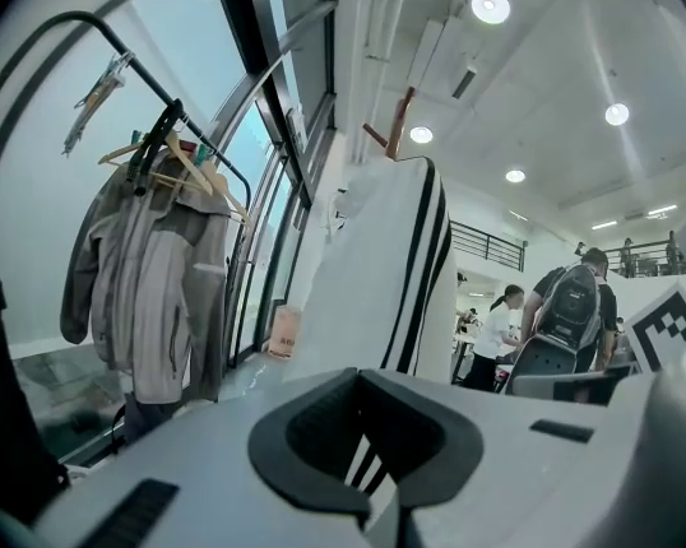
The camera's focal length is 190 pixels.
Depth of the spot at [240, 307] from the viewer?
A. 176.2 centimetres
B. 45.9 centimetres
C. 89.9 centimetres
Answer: A
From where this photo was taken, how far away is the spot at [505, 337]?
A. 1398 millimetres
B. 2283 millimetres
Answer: A
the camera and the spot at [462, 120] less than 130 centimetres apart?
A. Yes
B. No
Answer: B
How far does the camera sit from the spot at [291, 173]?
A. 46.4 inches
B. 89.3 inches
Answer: B
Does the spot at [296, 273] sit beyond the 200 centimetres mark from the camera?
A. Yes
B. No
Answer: A
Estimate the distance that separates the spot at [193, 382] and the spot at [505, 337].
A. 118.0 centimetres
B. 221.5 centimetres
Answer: B
